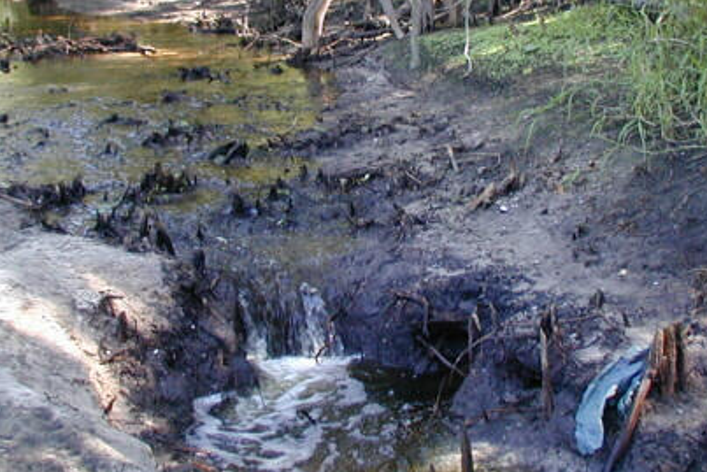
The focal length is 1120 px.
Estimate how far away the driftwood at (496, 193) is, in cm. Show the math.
Endpoints: (468, 208), (523, 176)
Real size ≈ 37.3 cm
Size in the image = √((523 − 468)² + (208 − 176)²) = 64 px
Distance = focal length × real size / size in the image = 1120 × 37.3 / 64 = 652.8 cm
